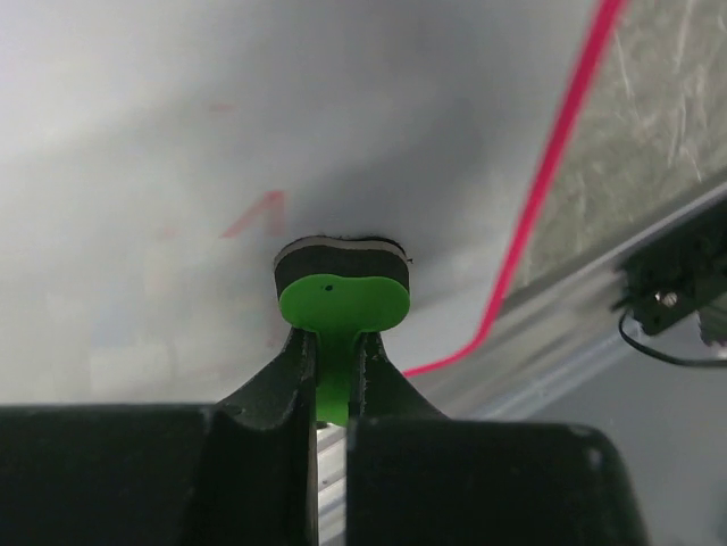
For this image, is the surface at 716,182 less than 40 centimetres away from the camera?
yep

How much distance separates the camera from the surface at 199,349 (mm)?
157

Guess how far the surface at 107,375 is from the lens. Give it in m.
0.154

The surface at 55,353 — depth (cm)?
14.2

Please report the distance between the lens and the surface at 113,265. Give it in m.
0.125

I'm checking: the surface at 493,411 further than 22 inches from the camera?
nope

